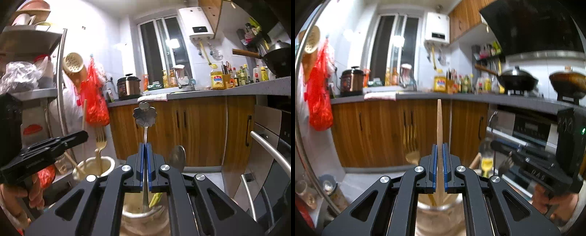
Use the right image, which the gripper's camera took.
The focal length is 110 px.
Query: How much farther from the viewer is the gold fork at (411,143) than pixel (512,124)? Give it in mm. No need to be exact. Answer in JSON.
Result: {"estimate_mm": 535}
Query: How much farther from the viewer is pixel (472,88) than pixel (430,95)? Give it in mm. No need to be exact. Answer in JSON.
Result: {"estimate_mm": 283}
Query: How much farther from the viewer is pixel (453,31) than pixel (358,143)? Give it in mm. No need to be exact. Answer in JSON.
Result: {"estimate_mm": 365}
